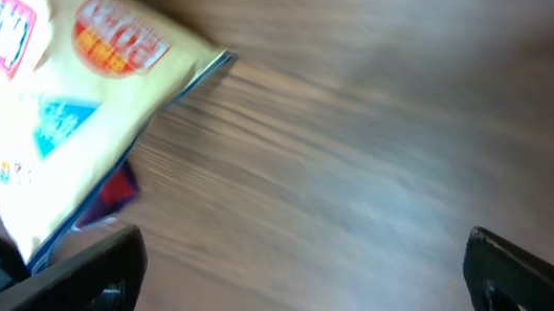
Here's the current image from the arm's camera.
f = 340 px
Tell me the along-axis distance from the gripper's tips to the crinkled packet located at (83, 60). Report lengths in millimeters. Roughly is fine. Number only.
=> 93
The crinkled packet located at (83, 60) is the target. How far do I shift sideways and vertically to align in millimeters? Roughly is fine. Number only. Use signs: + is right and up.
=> (-110, 29)
